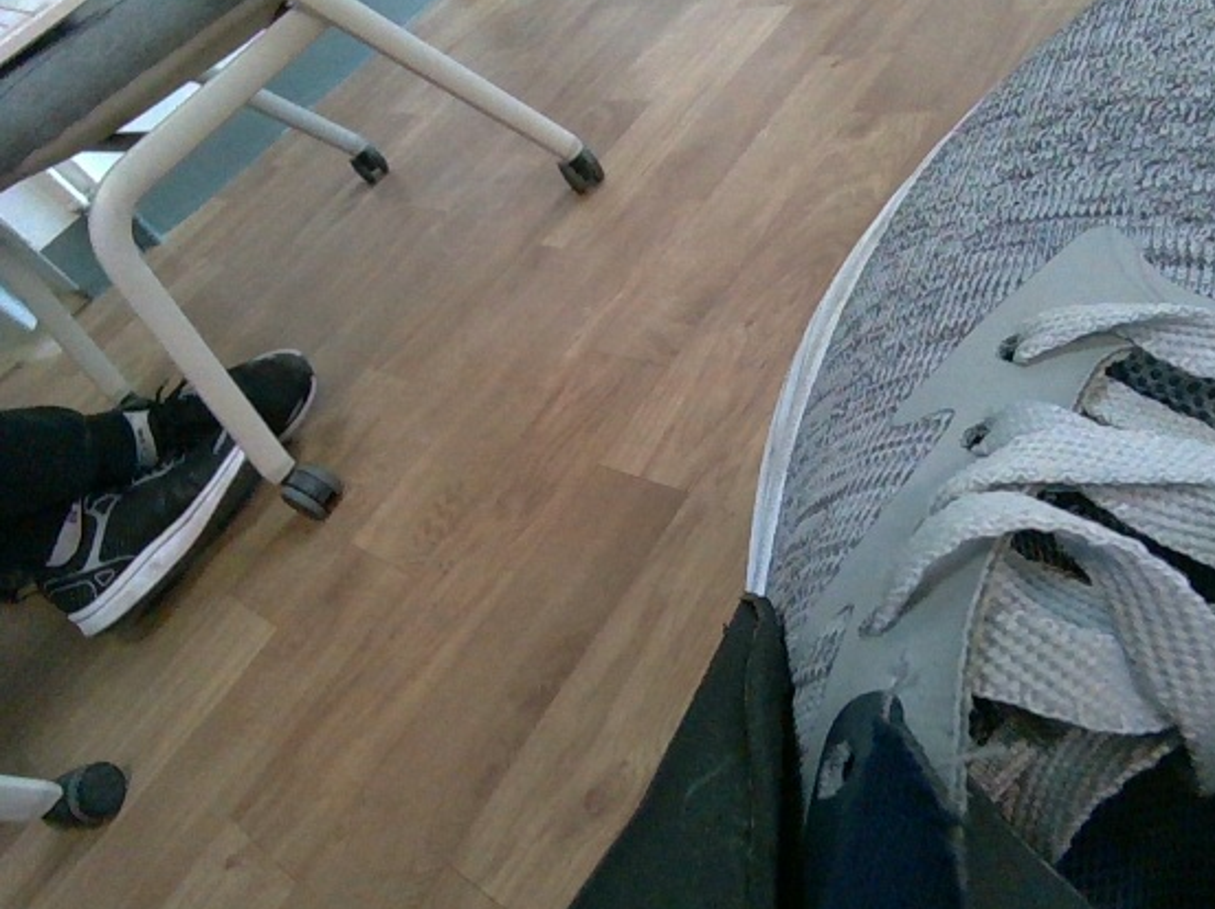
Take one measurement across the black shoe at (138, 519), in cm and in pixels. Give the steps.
Physical size ~ 11.0 cm
Edges: (112, 493), (185, 566)
Size in pixels = sqrt((185 - 112)**2 + (566 - 493)**2) = 103 px
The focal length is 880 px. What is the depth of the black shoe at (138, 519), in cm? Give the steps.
Distance from the camera = focal length * physical size / size in pixels = 880 * 11.0 / 103 = 94.0 cm
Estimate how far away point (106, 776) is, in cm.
81.2
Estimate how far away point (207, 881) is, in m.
0.716
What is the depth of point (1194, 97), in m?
0.123
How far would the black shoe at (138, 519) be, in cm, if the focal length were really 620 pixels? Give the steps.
Distance from the camera = focal length * physical size / size in pixels = 620 * 11.0 / 103 = 66.2 cm
